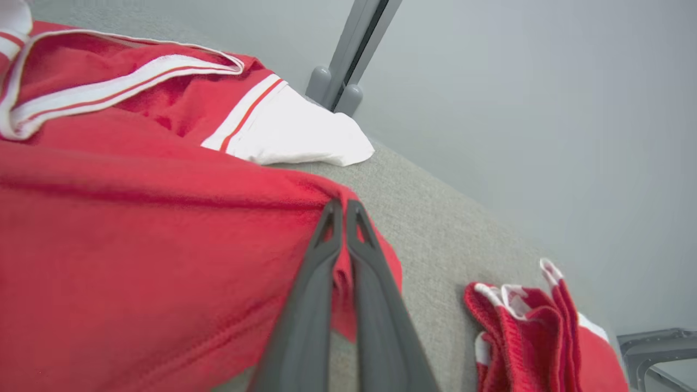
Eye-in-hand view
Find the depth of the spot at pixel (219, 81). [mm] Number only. 212
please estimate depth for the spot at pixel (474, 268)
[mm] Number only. 222
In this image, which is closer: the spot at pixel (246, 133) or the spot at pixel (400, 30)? spot at pixel (246, 133)
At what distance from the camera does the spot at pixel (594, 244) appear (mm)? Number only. 558
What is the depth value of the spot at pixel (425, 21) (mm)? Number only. 393
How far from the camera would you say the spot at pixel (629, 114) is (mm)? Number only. 379
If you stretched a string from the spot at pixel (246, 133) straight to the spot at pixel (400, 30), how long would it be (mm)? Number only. 345
